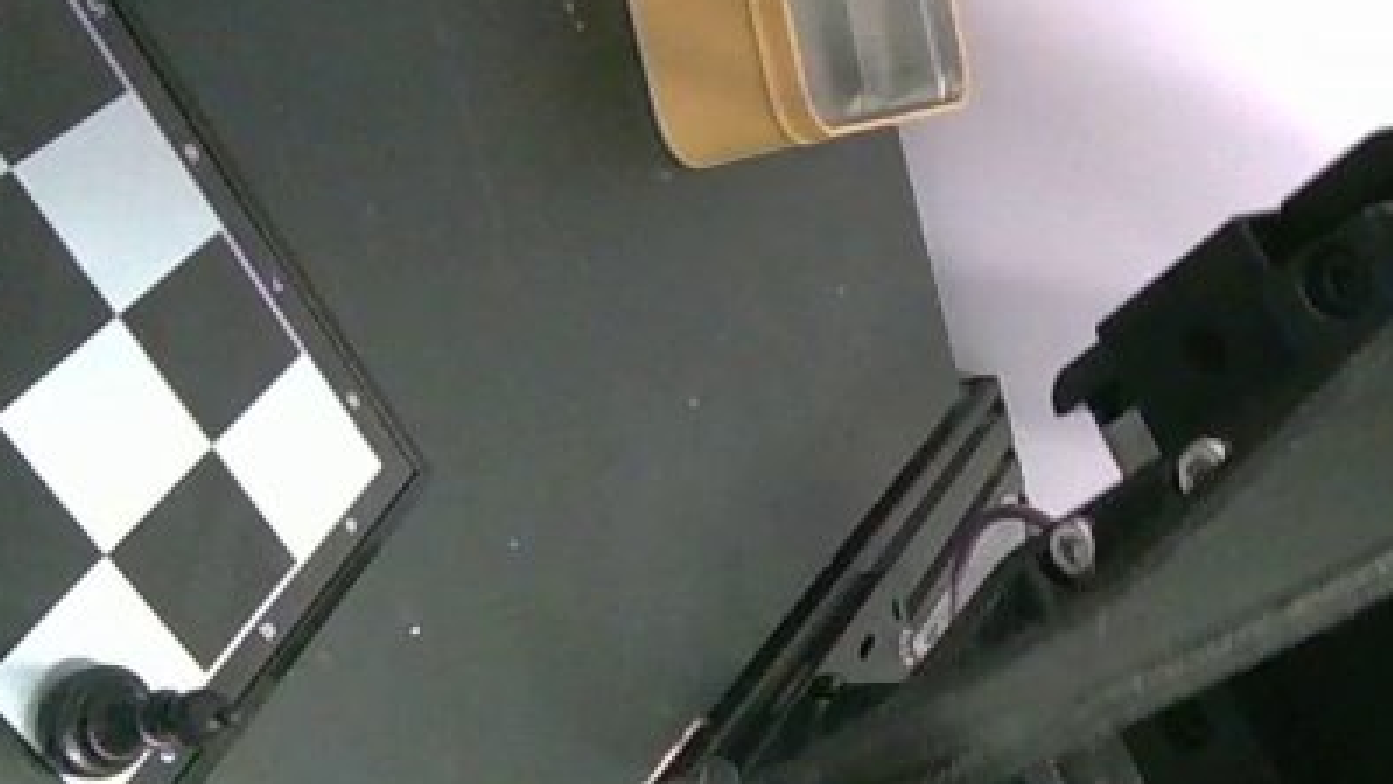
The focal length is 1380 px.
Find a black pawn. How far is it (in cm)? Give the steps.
Pixel: (106, 719)
Endpoints: (40, 721), (232, 721)
Size in pixels = 232 - 40 = 192 px
Physical size ≈ 3.4 cm
Distance = focal length * physical size / size in pixels = 1380 * 3.4 / 192 = 24.4 cm
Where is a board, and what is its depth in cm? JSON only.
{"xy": [82, 435], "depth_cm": 24.5}
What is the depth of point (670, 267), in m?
0.471
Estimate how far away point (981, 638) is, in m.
0.139
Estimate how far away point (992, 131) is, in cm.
71.8
